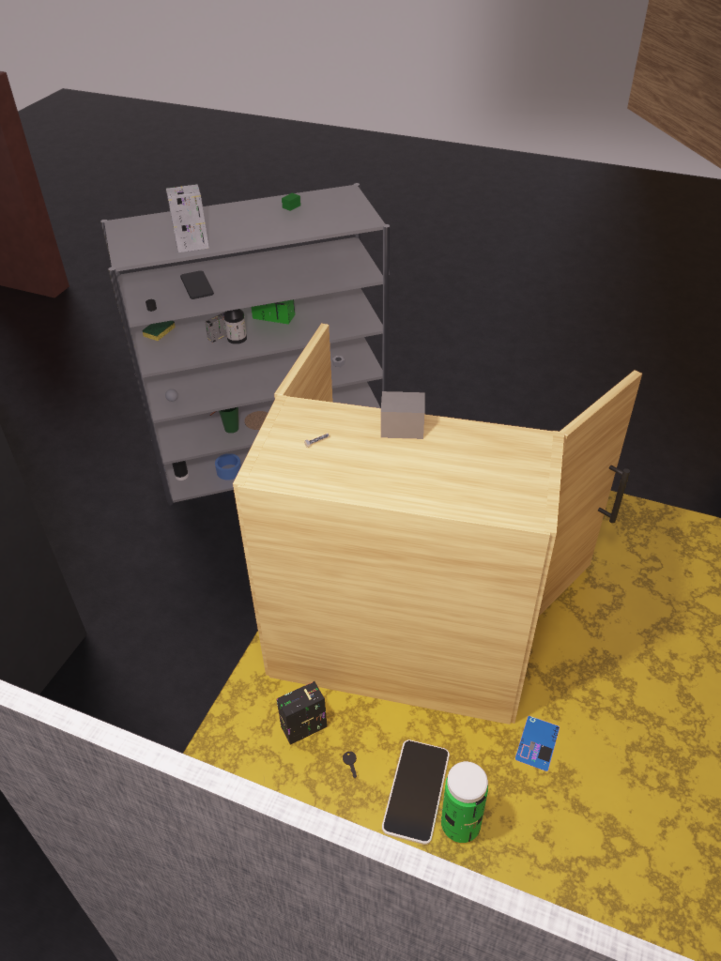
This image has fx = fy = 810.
<question>From the camera, how far is the box @ (302, 712)?</question>
<answer>~1.30 metres.</answer>
<question>From the camera, how far is pixel (380, 678)?</question>
<answer>~1.36 metres.</answer>
<question>From the camera, how far is the card @ (537, 743)?</question>
<answer>~1.34 metres.</answer>
<question>From the camera, how far is the phone @ (416, 792)?</question>
<answer>~1.27 metres.</answer>
